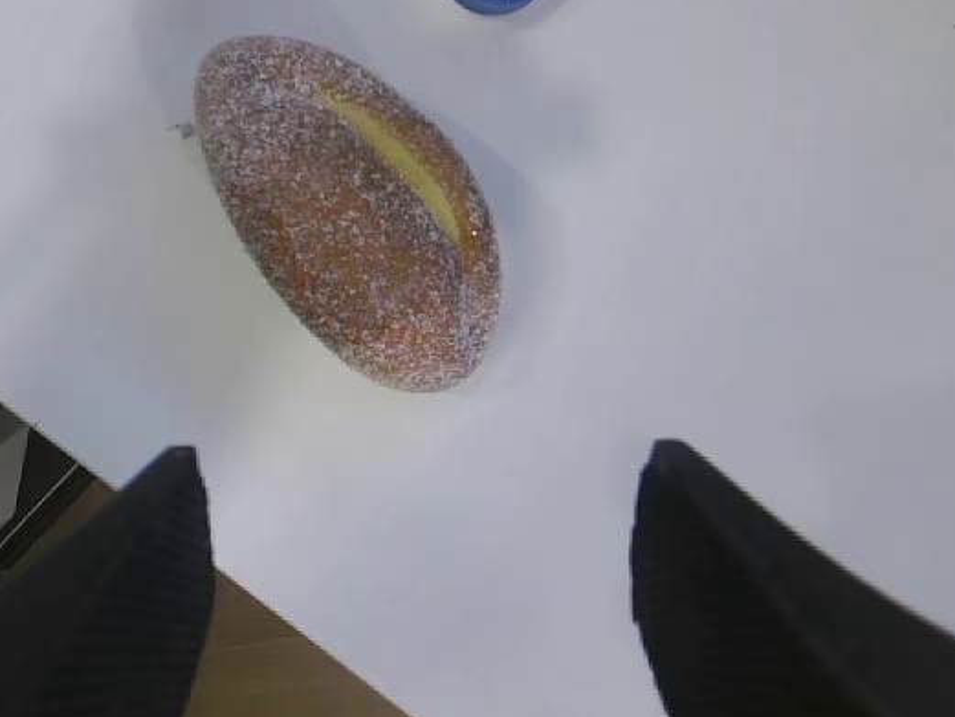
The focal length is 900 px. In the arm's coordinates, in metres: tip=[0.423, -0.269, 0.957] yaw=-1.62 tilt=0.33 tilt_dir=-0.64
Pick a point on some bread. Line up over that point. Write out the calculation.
Bread: at (354, 204)
Going straight down, the gripper lands at: (330, 312)
Offset right in the image ≈ 0.007 m
Offset up in the image ≈ 0.027 m
Image right, in the arm's axes = (cos(yaw), sin(yaw)) = (cos(-1.62), sin(-1.62)) = (-0.049, -0.999)
Image up, in the arm's axes = (-sin(yaw), cos(yaw)) = (0.999, -0.049)
Move = offset right × image right + offset up × image up = 0.007 × (-0.049, -0.999) + 0.027 × (0.999, -0.049) = (0.027, -0.008) m
Target = tip + move = (0.423, -0.269) + (0.027, -0.008) = (0.450, -0.277) m
Length of the move = √(0.027² + (-0.008)²) = 0.028 m
Already lined up (within 0.02 m)? 0.028 ≥ 0.02, so no
